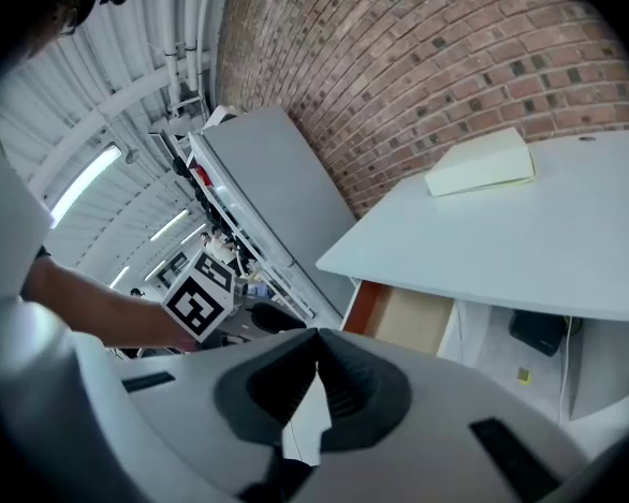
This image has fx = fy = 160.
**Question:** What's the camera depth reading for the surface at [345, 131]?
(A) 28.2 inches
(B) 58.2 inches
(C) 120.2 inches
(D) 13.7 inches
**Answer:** (A)

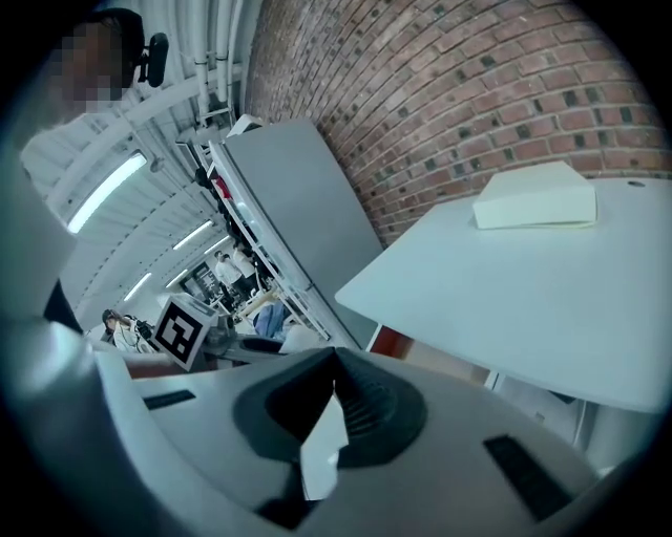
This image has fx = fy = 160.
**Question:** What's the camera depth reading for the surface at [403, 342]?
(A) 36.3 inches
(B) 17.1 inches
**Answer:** (B)

